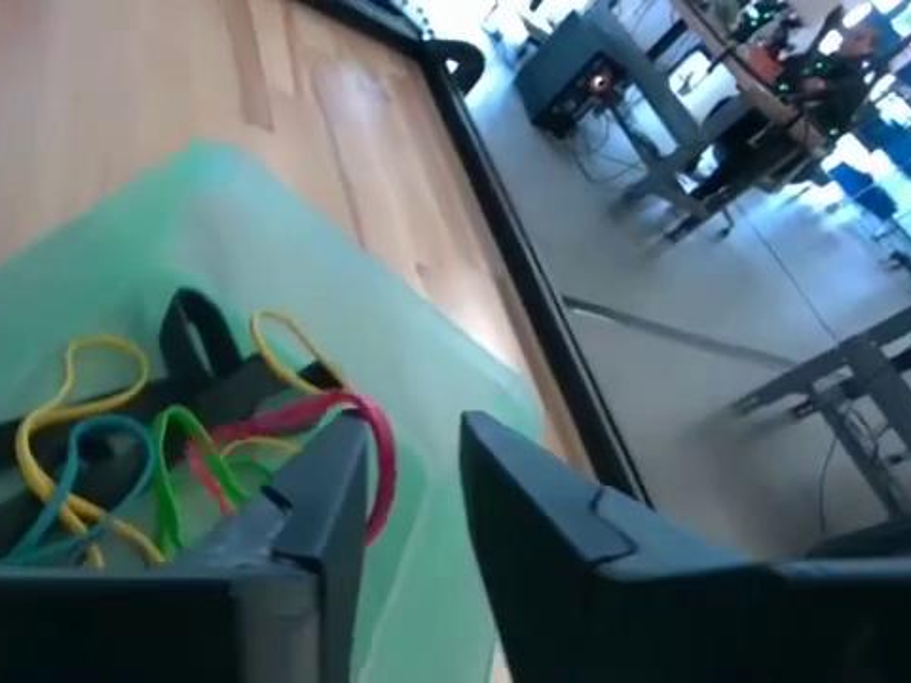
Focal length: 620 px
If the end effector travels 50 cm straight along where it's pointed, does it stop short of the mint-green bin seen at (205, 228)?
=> No.
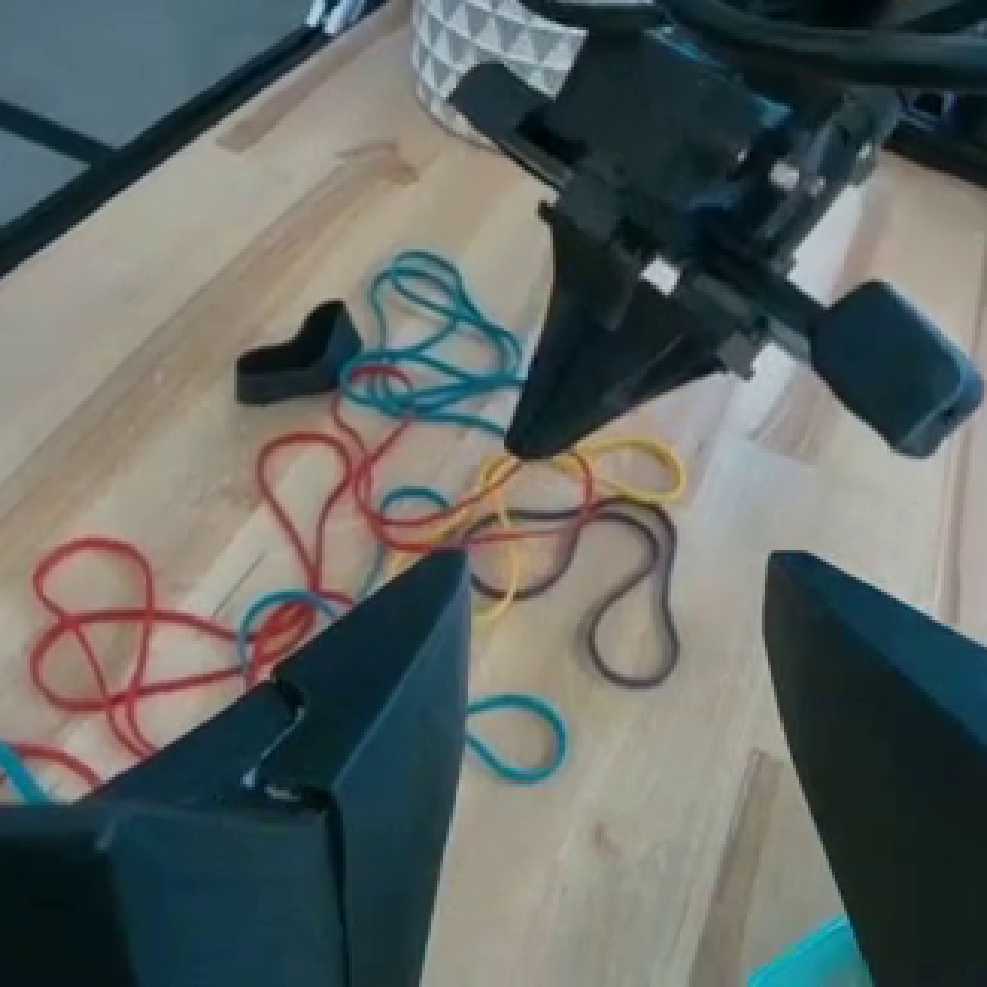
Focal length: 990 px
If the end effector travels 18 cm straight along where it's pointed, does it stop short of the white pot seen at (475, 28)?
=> Yes.
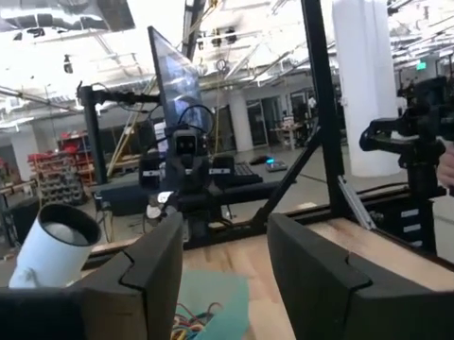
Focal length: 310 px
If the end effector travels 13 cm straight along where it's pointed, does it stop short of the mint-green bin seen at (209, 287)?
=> Yes.
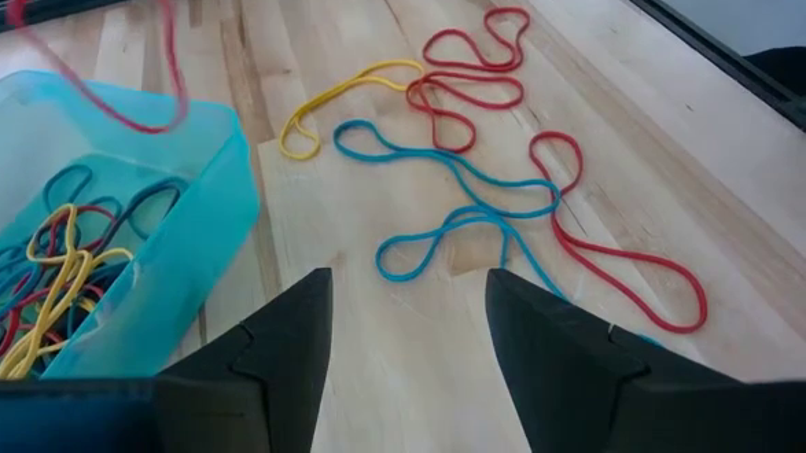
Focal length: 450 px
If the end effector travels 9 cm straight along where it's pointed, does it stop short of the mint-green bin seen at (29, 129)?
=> Yes.
